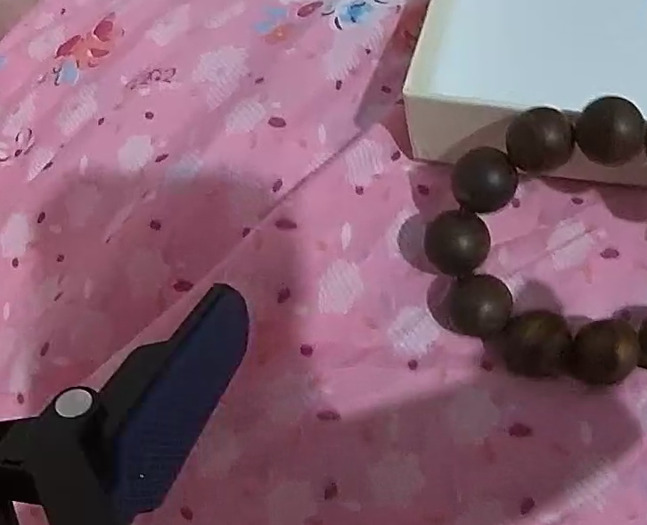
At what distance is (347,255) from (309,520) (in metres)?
0.083

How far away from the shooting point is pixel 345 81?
0.201m

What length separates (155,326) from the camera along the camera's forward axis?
170 mm

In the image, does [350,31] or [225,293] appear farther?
[350,31]

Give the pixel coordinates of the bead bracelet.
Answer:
[600,236]

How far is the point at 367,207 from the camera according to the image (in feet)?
0.594

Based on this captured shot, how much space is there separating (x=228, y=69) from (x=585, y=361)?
0.567 feet

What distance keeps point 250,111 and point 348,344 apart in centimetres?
9.4

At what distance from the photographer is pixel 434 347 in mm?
159

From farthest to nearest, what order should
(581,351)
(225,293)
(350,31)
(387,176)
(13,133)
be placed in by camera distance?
(13,133), (350,31), (387,176), (581,351), (225,293)

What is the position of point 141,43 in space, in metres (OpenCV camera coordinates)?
(-0.094, -0.099, 0.245)

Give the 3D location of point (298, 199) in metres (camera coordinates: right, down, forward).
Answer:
(-0.008, -0.021, 0.183)

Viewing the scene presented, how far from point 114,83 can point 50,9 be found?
11.7cm

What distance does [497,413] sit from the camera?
0.480 ft

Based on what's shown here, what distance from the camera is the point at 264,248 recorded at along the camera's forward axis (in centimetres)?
17.7

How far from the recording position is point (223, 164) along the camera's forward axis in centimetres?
19.2

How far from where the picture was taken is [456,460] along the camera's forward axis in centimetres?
14.3

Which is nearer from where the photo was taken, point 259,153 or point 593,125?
point 593,125
